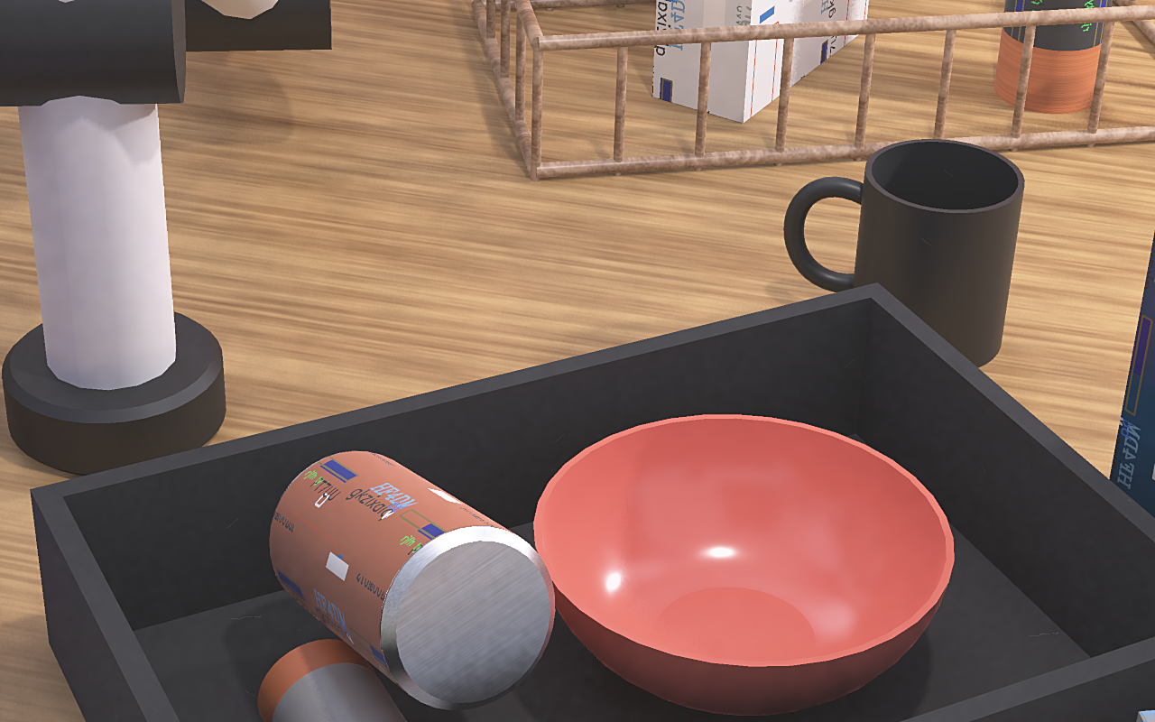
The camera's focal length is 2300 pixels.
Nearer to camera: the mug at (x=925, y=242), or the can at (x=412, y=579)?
can
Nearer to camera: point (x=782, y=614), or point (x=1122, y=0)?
point (x=782, y=614)
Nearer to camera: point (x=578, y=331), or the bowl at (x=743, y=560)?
bowl at (x=743, y=560)
